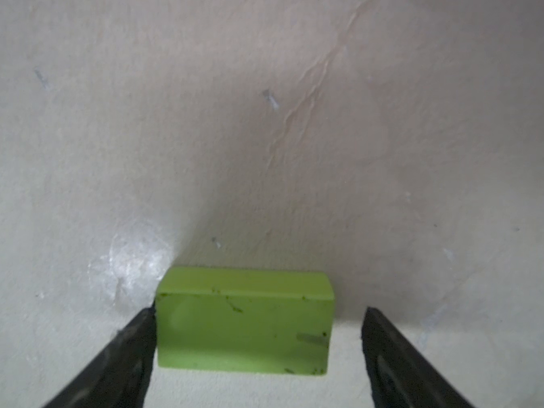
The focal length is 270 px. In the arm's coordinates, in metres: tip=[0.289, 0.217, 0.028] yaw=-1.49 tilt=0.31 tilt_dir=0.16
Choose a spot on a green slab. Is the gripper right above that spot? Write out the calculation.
Green slab: pixel (239, 320)
Going straight down, the gripper lands at: (257, 329)
Offset right in the picture ≈ -0.006 m
Offset up in the picture ≈ 0.004 m
Picture right, in the arm's axes = (cos(yaw), sin(yaw)) = (cos(-1.49), sin(-1.49)) = (0.081, -0.997)
Picture up, in the arm's axes = (-sin(yaw), cos(yaw)) = (0.997, 0.081)
Move = offset right × picture right + offset up × picture up = -0.006 × (0.081, -0.997) + 0.004 × (0.997, 0.081) = (0.004, 0.006) m
Target = tip + move = (0.289, 0.217) + (0.004, 0.006) = (0.293, 0.223) m
Length of the move = √(0.004² + 0.006²) = 0.007 m
Lined up (within 0.02 m)? 0.007 < 0.02, so yes
